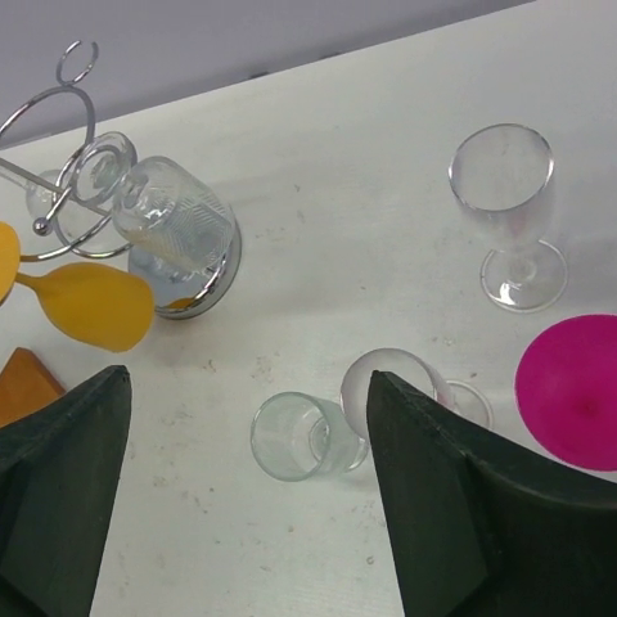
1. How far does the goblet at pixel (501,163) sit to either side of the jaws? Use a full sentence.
Taken left-right from the claw, the goblet at pixel (501,163) is located 14.0 centimetres right.
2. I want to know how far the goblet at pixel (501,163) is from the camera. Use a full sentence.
The depth of the goblet at pixel (501,163) is 31.2 centimetres.
